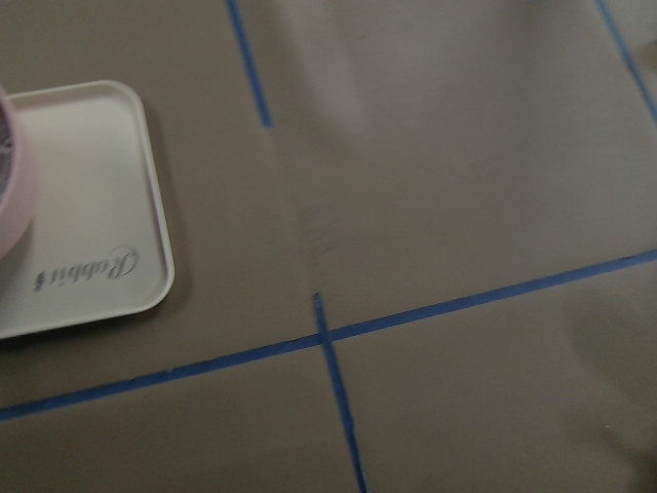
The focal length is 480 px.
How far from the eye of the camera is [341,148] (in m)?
0.477

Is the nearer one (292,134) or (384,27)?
(292,134)

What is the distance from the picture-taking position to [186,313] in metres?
0.416

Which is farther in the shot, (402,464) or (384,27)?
(384,27)

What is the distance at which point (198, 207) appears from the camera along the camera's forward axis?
447mm

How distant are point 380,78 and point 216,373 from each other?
338 millimetres

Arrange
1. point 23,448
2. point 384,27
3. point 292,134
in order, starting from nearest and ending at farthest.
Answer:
point 23,448
point 292,134
point 384,27

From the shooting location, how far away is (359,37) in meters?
0.519

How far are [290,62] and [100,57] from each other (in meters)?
0.193

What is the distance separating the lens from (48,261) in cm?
41.5

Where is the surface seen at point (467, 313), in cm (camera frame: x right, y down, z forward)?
(12.6, 5.9, 43.4)

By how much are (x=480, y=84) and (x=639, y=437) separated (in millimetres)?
370

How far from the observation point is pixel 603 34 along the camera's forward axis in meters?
0.537

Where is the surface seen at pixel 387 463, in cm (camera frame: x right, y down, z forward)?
(4.8, 17.7, 39.4)

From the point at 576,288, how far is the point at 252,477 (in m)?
0.339

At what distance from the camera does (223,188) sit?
0.454m

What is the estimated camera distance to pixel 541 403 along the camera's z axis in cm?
41.9

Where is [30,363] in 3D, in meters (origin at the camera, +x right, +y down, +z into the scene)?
(-0.245, 0.093, 0.391)

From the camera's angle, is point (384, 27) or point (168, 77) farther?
point (384, 27)

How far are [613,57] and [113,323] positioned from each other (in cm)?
58.6

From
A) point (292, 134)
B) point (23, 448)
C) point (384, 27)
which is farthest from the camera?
point (384, 27)

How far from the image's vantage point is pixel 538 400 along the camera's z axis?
420 mm

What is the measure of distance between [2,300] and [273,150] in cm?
27.1
